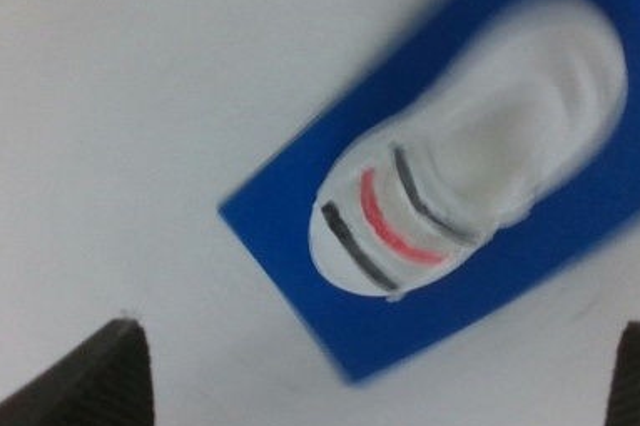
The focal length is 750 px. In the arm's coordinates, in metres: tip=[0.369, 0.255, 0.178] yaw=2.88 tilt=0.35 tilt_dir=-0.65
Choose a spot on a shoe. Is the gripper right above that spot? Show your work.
Shoe: at (470, 161)
Spot straight below the gripper: (482, 211)
Gap right in the picture ≈ -0.004 m
Gap up in the picture ≈ 0.015 m
Picture right, in the arm's axes = (cos(yaw), sin(yaw)) = (cos(2.88), sin(2.88)) = (-0.966, 0.259)
Picture up, in the arm's axes = (-sin(yaw), cos(yaw)) = (-0.259, -0.966)
Move = gap right × picture right + gap up × picture up = -0.004 × (-0.966, 0.259) + 0.015 × (-0.259, -0.966) = (0.000, -0.016) m
Goal = tip + move = (0.369, 0.255) + (0.000, -0.016) = (0.369, 0.239) m
Length of the move = √(0.000² + (-0.016)²) = 0.016 m
Lined up (within 0.02 m)? 0.016 < 0.02, so yes
